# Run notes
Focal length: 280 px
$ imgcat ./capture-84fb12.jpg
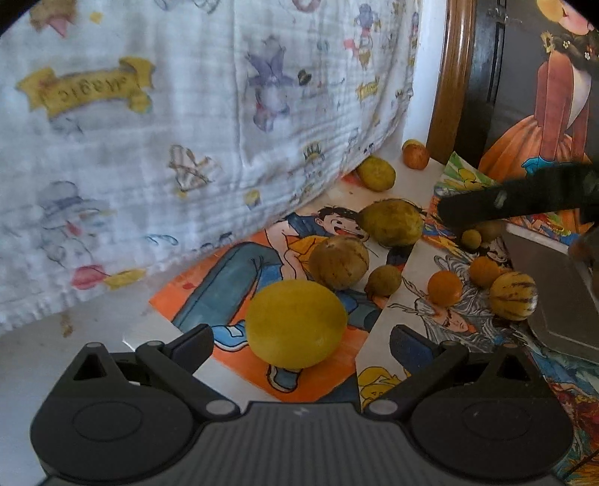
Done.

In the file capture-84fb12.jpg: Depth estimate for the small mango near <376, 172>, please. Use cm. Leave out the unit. 41.4
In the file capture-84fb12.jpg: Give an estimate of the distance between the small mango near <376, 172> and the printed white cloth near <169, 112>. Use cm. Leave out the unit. 35.2
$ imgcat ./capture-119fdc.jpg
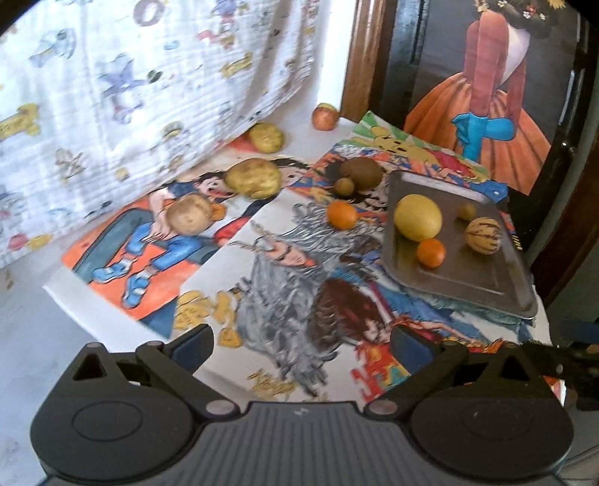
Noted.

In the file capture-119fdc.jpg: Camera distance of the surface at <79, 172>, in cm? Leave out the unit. 18.8
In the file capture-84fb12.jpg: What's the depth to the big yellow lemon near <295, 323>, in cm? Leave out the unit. 14.8
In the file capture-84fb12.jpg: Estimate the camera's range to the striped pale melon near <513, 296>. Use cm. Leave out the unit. 19.8
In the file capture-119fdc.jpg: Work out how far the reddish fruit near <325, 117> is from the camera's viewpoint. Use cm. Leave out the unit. 60.1
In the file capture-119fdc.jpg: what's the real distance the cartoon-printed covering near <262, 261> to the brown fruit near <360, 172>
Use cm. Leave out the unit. 21.3
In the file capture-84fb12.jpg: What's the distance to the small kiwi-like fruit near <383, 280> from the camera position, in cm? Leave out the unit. 22.6
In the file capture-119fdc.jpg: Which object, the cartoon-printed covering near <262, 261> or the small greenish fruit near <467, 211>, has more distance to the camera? small greenish fruit
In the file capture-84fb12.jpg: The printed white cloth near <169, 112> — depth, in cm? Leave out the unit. 12.3
